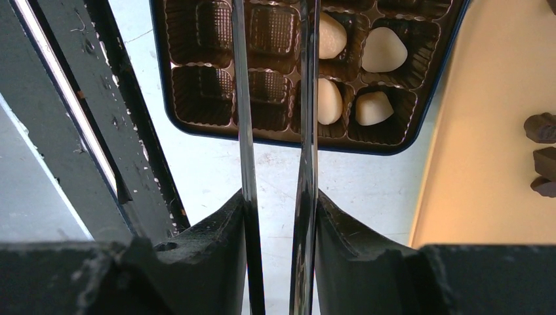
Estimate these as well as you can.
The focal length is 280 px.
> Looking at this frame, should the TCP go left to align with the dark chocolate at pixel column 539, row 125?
No
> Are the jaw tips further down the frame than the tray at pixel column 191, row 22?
Yes
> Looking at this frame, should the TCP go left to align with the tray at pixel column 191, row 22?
Yes
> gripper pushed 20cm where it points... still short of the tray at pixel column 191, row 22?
No
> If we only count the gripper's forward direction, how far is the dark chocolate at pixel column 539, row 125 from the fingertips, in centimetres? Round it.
9cm
